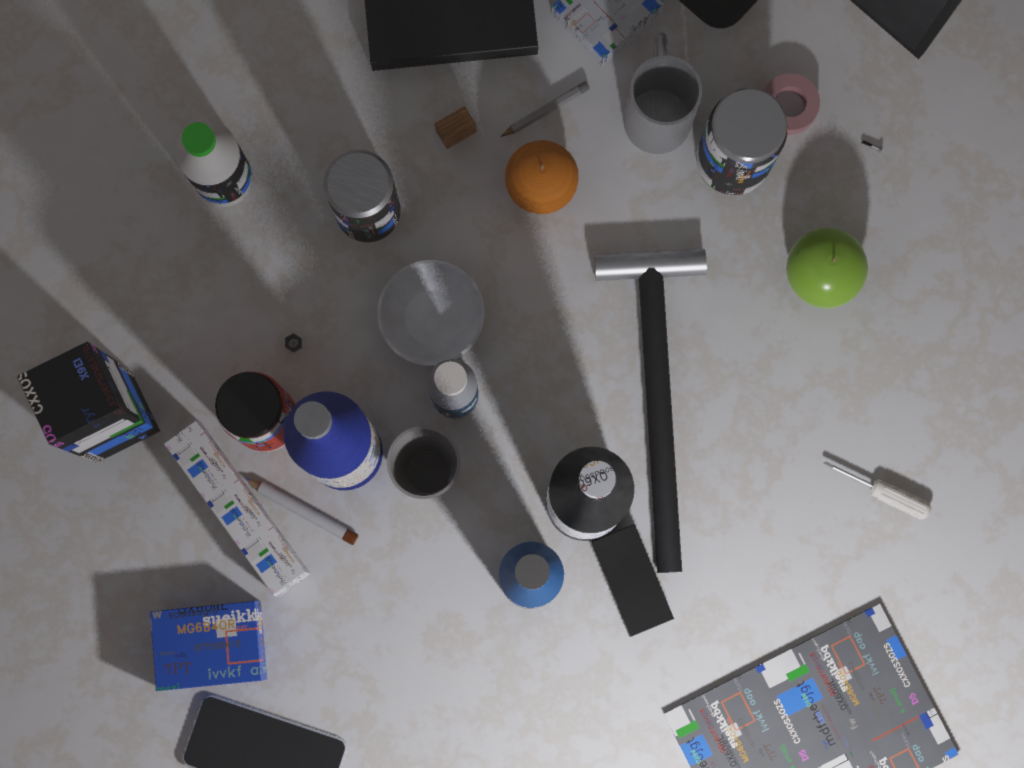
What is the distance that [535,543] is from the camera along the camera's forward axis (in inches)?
66.71

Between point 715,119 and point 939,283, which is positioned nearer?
point 715,119

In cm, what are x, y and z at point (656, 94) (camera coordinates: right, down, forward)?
(14.7, -29.4, 189.1)

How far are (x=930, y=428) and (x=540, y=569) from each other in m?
0.48

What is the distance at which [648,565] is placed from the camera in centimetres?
180.6

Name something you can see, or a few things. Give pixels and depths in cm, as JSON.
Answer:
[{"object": "bottle", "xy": [531, 575], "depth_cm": 160.3}, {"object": "can", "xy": [362, 195], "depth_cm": 175.7}]

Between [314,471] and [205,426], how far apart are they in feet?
0.78

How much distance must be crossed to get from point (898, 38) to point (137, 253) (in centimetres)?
78.0

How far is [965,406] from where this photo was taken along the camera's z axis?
6.081 ft

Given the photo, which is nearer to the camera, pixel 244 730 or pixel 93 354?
pixel 93 354

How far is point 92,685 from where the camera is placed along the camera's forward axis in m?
1.82

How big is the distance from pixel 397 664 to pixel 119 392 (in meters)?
0.38

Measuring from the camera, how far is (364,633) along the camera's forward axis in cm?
182.6

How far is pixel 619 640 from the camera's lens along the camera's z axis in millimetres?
1824

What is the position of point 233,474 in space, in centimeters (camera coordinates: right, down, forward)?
(-26.9, 8.7, 179.9)

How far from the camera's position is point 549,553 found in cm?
168.3

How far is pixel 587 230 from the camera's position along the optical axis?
1877 mm

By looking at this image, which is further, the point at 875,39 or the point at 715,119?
the point at 875,39
